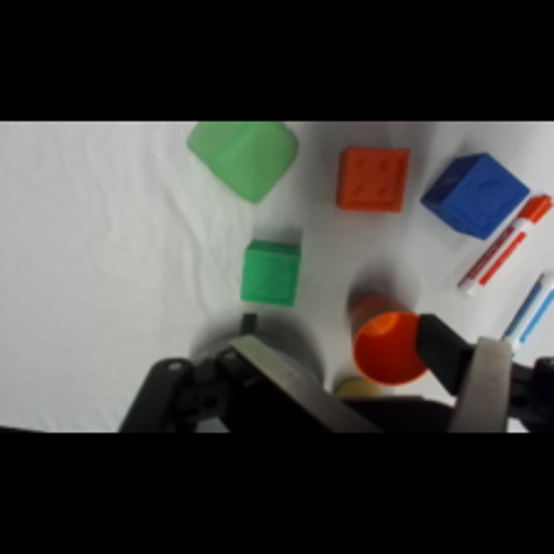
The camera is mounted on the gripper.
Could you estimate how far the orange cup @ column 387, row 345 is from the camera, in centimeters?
35.9 centimeters.
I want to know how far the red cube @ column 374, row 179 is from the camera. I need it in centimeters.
27.6 centimeters.
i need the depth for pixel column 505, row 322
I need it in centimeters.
35.9 centimeters.
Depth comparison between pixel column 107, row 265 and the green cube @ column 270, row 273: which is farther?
Pixel column 107, row 265.
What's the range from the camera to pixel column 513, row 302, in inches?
13.8 inches.
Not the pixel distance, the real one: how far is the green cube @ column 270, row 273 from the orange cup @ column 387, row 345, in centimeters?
17.2 centimeters.
